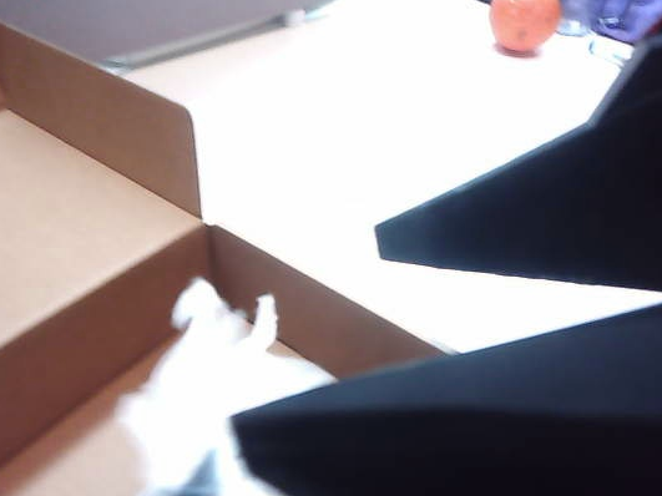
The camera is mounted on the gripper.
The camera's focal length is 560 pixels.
I'm trying to figure out how much farther back pixel (380, 45) is than pixel (106, 91). Any idea?
35 centimeters.
Which is more close to camera, pixel (632, 79) or pixel (225, 95)?
Pixel (632, 79).
Pixel (258, 101): less than 31 centimeters from camera? Return a boolean.
False
From the camera, how far is pixel (490, 312)?
34 centimeters.
What depth does the camera see pixel (242, 165) at?
45 centimeters.
How far does pixel (242, 165) sit from pixel (225, 95)?
12 centimeters.
